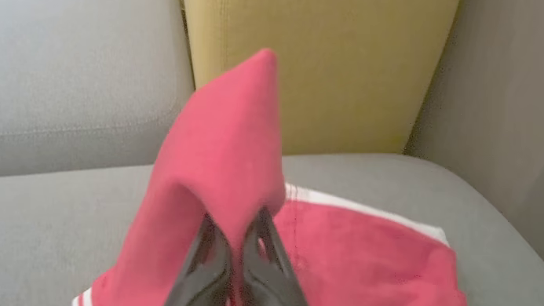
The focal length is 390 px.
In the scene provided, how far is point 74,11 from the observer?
81.3 centimetres

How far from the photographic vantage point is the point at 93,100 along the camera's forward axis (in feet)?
1.85

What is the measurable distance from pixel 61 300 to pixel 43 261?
46 millimetres

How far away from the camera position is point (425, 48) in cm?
50.6

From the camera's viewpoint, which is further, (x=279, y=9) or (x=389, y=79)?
(x=389, y=79)

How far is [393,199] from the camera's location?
41.4 cm

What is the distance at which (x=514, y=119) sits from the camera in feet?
1.49

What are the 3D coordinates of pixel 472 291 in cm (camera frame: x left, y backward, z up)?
(-16.5, -32.6, -11.4)

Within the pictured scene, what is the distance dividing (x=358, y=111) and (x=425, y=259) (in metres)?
0.28

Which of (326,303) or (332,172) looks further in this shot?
(332,172)

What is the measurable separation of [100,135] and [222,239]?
51.2 cm

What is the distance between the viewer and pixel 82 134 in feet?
1.75

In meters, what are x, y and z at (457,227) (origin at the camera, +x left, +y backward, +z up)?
(-0.180, -0.390, -0.074)

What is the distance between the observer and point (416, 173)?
0.47 m

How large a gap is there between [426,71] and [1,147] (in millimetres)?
584

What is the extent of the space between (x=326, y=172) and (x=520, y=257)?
19.9 cm

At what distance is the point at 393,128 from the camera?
577 mm

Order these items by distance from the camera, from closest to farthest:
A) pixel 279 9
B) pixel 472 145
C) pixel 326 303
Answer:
pixel 326 303, pixel 279 9, pixel 472 145

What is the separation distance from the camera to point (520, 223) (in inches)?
18.13

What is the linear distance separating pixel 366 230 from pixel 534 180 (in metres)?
0.25

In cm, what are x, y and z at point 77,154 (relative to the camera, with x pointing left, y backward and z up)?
(27.9, -53.1, -0.2)

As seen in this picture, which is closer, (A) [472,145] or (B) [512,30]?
(B) [512,30]

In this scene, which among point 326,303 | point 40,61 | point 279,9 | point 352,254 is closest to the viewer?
point 326,303
